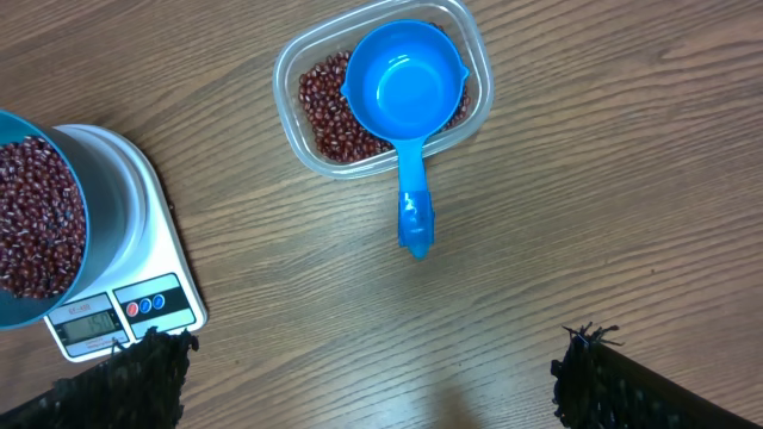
Question: To line the hand up with the blue scoop at (407, 76), how far left or right, and how far up or down?
Answer: right by 0.022 m / up by 0.040 m

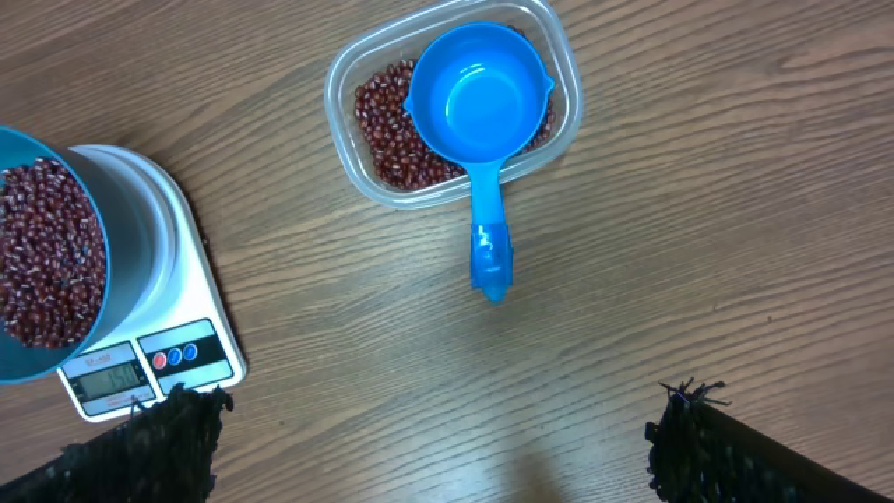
Question: To line the hand up with the blue scoop at (482, 83), how far left or right, and how far up or down?
Answer: right by 0.026 m / up by 0.045 m

